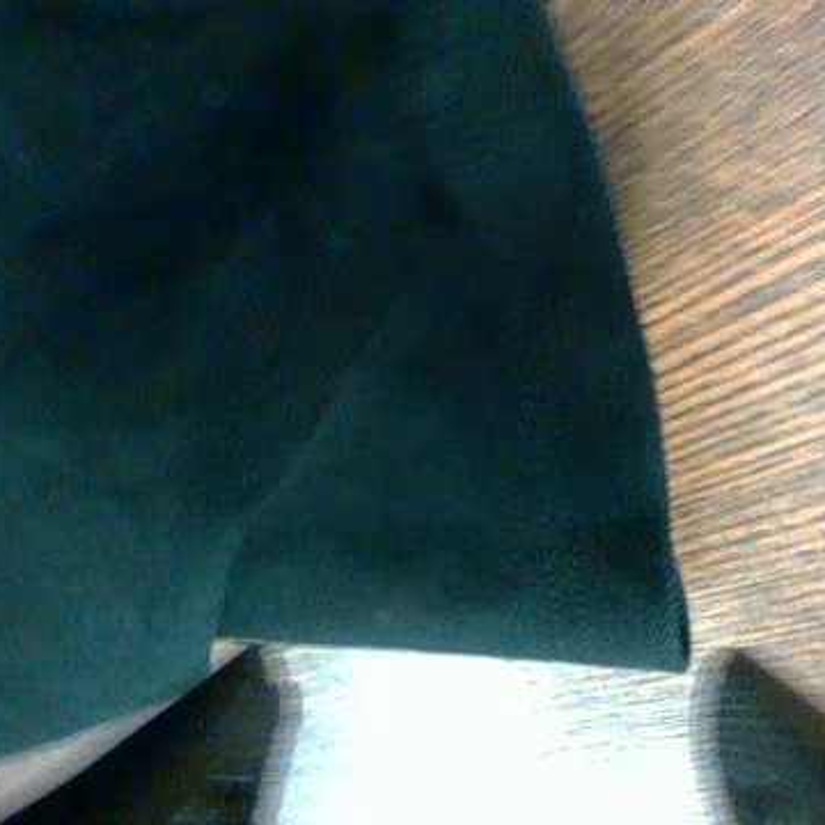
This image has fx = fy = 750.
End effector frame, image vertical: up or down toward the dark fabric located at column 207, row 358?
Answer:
up
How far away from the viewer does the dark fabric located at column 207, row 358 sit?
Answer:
133 millimeters
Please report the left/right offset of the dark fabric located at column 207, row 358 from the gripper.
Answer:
left: 51 millimeters
